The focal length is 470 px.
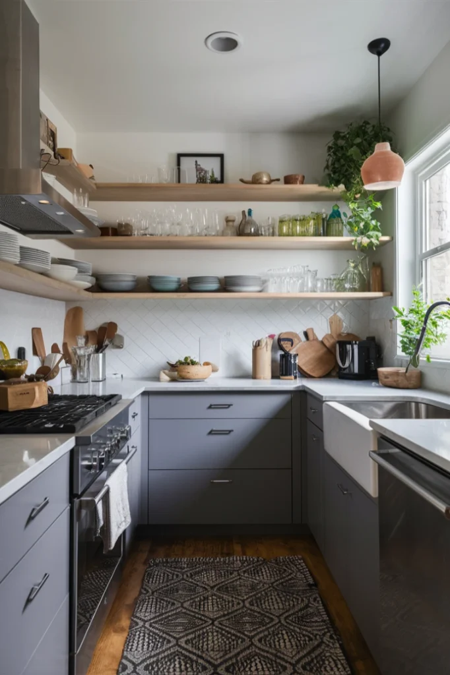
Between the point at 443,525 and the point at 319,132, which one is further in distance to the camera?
the point at 319,132

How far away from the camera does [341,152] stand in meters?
3.16

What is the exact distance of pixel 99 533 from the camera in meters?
1.69

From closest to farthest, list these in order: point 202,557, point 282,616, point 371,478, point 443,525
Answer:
point 443,525 < point 371,478 < point 282,616 < point 202,557

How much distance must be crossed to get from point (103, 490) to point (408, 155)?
8.52 ft

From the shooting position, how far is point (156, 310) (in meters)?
3.45

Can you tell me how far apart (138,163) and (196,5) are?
1459 millimetres

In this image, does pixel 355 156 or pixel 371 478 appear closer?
pixel 371 478

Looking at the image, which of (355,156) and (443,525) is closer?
(443,525)

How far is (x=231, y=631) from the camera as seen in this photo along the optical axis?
194cm

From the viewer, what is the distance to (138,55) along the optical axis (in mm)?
2512

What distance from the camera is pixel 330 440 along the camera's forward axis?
2.13 metres

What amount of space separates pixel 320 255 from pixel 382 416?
58.2 inches

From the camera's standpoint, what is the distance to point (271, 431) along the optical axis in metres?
2.84

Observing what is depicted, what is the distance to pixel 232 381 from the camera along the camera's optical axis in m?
3.15

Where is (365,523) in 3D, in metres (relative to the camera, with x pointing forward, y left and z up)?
(1.68, -0.50, -0.66)

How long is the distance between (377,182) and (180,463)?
189 cm

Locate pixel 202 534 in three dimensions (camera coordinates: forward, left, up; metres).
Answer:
(2.87, 0.14, -1.20)

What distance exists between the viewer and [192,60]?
101 inches

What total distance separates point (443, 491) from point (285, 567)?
5.27 feet

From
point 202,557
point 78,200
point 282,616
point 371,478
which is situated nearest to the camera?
point 371,478

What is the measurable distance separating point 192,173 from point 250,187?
1.60 ft

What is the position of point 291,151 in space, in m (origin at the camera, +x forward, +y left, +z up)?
(3.49, -0.50, 1.38)
